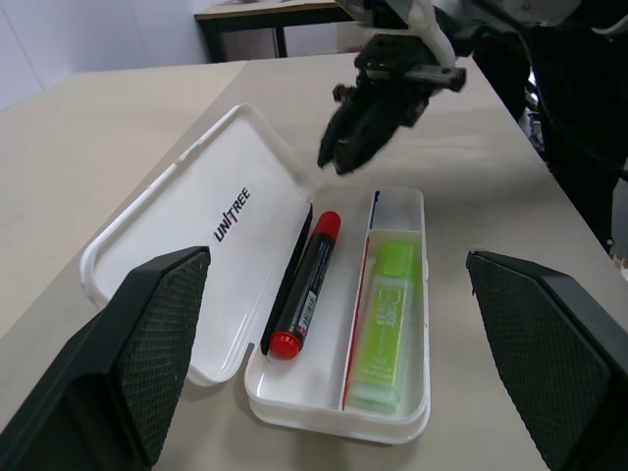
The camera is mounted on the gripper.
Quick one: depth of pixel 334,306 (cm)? 23.4
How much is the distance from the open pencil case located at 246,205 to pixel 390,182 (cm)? 14.7
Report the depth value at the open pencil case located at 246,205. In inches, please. 9.4
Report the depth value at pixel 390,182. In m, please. 0.336
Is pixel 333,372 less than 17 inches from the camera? Yes
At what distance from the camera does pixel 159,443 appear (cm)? 7.1
